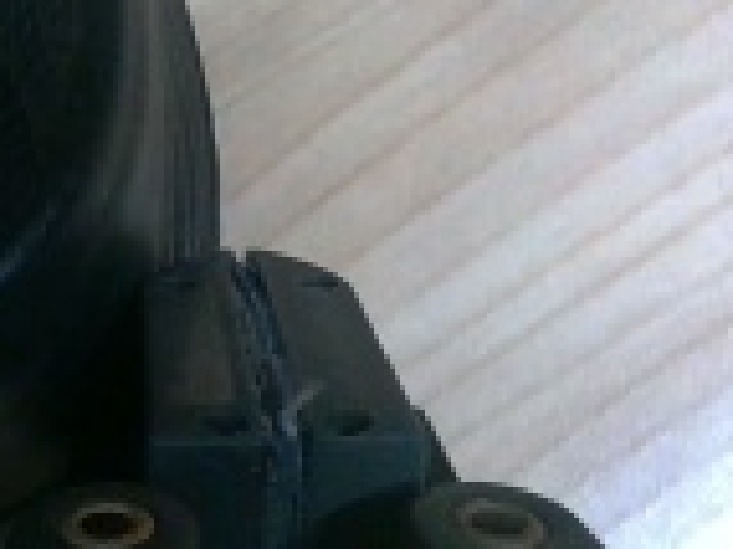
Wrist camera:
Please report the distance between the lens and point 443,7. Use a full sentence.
From the lens, point 443,7 is about 145 mm away.

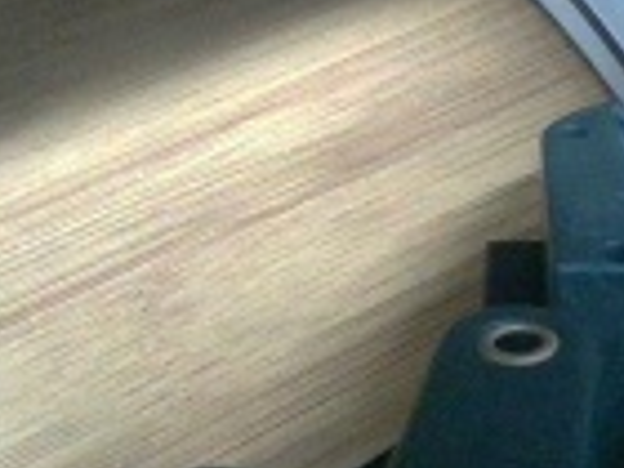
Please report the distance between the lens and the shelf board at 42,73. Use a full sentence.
From the lens, the shelf board at 42,73 is about 146 mm away.

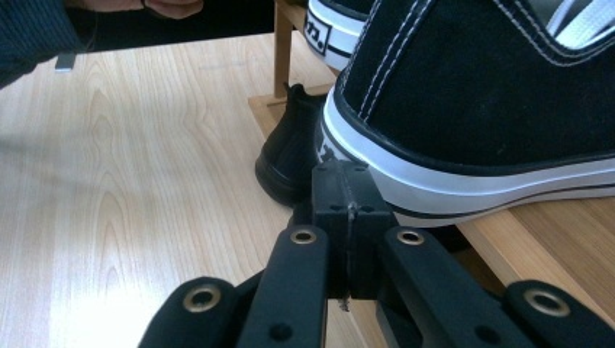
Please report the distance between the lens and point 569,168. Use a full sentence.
From the lens, point 569,168 is about 141 mm away.

